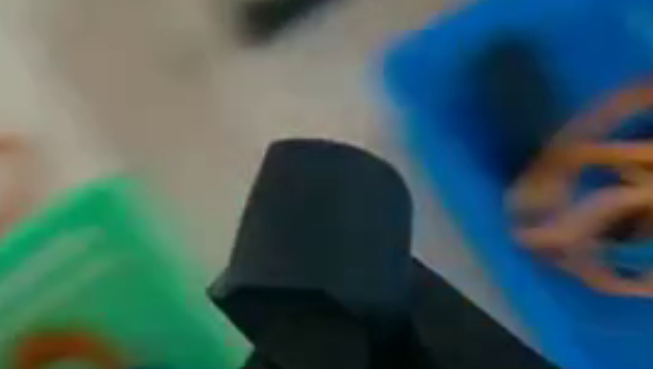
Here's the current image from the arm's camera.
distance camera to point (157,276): 26 cm
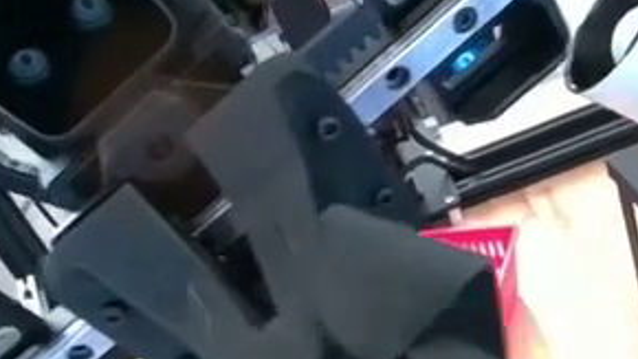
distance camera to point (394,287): 10 cm
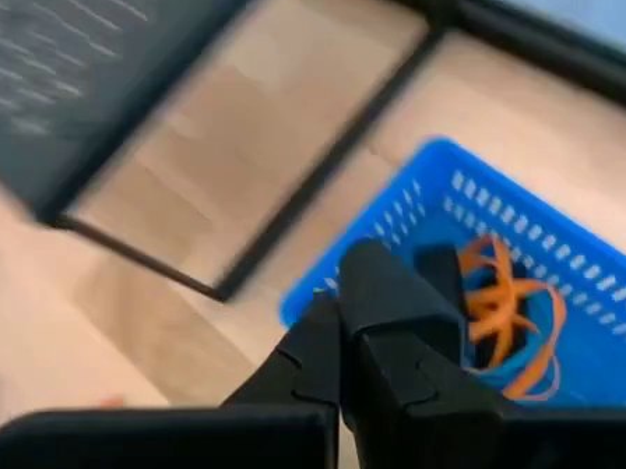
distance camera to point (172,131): 31 cm
